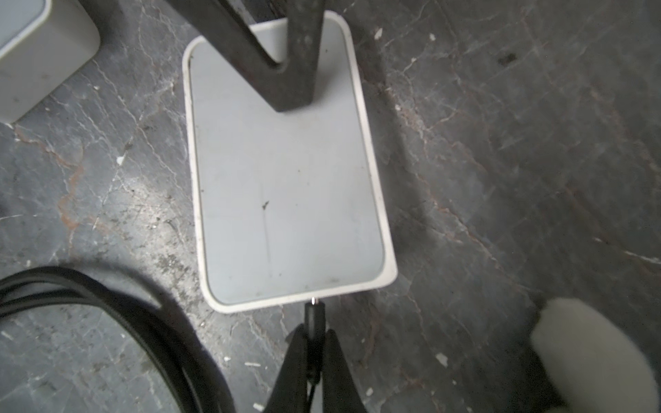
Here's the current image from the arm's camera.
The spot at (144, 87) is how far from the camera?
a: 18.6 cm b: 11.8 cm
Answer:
b: 11.8 cm
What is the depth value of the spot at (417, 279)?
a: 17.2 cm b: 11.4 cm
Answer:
b: 11.4 cm
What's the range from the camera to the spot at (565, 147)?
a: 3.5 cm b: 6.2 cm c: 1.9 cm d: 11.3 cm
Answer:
d: 11.3 cm
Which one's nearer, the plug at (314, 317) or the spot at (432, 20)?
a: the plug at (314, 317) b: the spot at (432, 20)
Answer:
a: the plug at (314, 317)
